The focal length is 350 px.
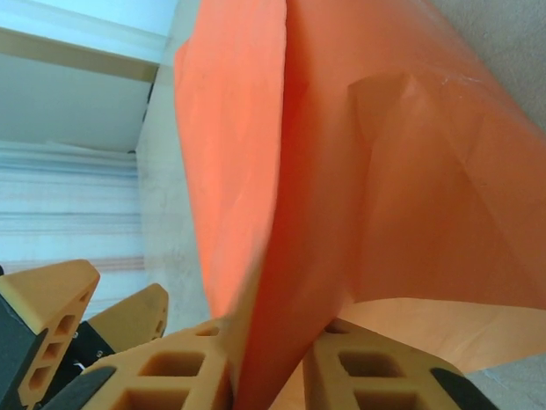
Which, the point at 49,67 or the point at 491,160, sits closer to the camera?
the point at 491,160

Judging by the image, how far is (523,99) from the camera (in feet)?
0.403

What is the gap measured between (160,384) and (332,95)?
0.073 metres

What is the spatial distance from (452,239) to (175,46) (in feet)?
1.795

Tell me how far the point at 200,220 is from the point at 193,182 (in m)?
0.027

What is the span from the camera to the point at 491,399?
5.06 inches

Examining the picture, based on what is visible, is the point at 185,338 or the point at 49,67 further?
the point at 49,67

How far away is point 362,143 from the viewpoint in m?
0.087

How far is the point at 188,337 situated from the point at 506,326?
11.0 cm

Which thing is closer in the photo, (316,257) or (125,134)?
(316,257)

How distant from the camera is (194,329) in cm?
8.1

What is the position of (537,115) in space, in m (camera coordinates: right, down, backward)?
(0.091, -0.031, -0.119)

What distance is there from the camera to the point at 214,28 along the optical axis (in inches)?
7.24

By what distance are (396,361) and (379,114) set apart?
0.191 feet

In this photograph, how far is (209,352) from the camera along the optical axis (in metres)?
0.070

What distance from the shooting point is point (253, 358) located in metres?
0.070

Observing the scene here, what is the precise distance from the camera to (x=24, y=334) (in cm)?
14.4

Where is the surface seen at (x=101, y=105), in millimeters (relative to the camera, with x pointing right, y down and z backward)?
(-361, -210, -724)

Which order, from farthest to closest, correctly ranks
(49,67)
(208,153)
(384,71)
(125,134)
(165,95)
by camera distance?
1. (125,134)
2. (49,67)
3. (165,95)
4. (208,153)
5. (384,71)

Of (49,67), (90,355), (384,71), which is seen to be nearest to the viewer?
(384,71)

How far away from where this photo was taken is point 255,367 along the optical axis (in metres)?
0.070

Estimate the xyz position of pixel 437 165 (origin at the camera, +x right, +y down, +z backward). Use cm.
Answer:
(4.4, -1.0, -9.2)

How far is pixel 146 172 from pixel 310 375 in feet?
2.269
